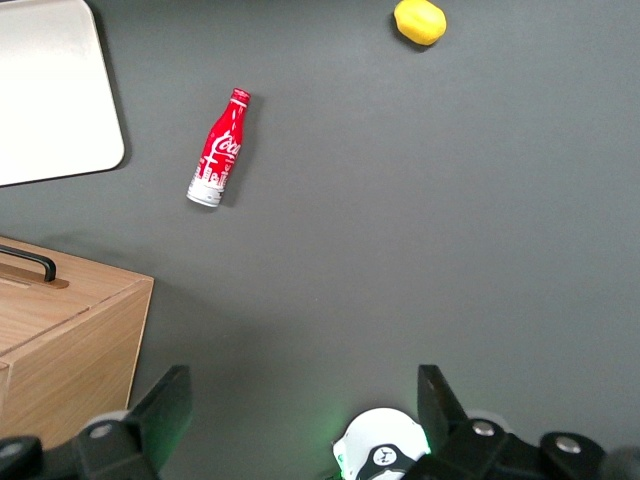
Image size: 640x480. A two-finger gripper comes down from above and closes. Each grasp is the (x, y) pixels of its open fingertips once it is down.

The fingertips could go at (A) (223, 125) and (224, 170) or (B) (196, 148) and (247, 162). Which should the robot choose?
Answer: B

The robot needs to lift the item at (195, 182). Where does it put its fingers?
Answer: [[203, 140], [244, 156]]

